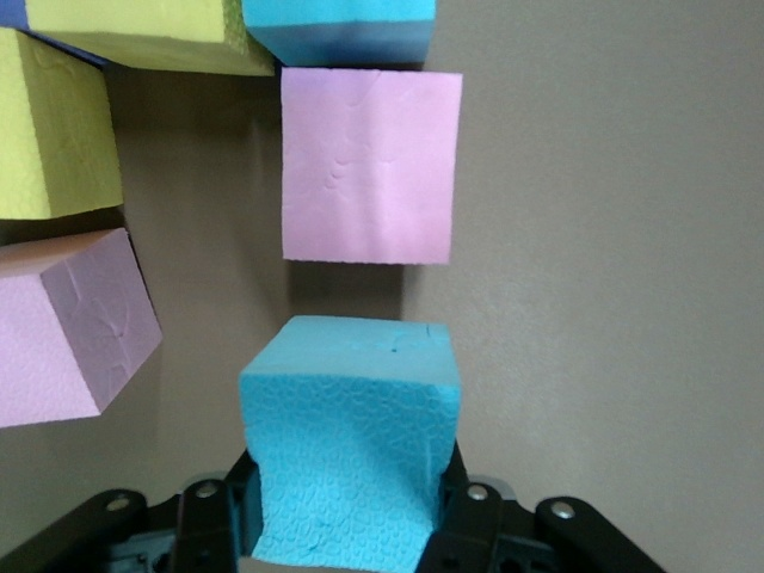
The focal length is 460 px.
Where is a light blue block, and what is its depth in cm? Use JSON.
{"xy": [351, 399], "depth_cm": 12.0}
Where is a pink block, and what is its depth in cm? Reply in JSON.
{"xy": [370, 134], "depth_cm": 15.0}
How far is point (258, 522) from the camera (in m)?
0.134
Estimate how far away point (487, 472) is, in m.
0.250
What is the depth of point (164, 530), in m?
0.106
